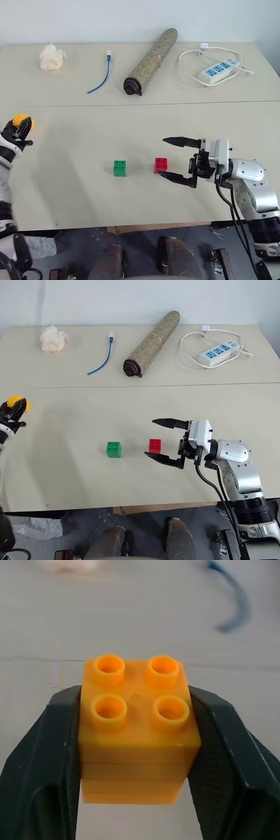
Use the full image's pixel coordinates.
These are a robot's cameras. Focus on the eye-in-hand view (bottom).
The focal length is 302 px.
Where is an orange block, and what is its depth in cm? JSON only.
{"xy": [134, 729], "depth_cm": 7.7}
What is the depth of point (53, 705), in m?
0.076
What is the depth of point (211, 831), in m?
0.068
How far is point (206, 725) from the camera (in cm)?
7.4
